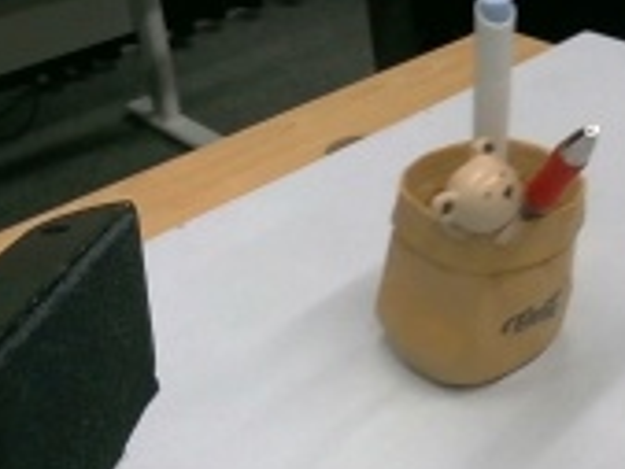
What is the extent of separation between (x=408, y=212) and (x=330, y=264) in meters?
0.11

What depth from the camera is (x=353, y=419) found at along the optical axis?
32.1 cm

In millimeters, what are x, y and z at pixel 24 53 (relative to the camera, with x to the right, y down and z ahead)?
(-596, -377, 1781)

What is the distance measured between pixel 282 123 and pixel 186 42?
2031 mm

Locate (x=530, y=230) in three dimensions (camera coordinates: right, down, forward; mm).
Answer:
(81, -1, 292)

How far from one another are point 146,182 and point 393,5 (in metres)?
1.18

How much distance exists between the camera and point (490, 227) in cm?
27.8

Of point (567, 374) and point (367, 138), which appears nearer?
point (567, 374)

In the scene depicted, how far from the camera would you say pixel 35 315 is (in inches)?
3.22

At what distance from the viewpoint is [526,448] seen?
301mm

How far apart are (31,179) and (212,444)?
168.6cm

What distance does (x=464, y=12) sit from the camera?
1.51 m

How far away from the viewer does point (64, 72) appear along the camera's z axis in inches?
90.68

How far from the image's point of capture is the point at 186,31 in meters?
2.53

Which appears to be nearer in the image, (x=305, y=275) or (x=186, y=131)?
(x=305, y=275)

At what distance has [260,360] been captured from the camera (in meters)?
0.35

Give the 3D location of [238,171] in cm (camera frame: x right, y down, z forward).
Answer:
(-4.6, -4.0, 53.3)

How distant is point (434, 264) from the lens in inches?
11.97

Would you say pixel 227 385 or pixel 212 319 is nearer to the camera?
pixel 227 385

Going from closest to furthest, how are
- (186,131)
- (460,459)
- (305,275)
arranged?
(460,459) < (305,275) < (186,131)

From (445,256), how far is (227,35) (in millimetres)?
2368

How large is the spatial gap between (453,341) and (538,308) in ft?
0.12

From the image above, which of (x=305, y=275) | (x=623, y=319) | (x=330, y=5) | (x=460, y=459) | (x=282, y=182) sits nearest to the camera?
(x=460, y=459)
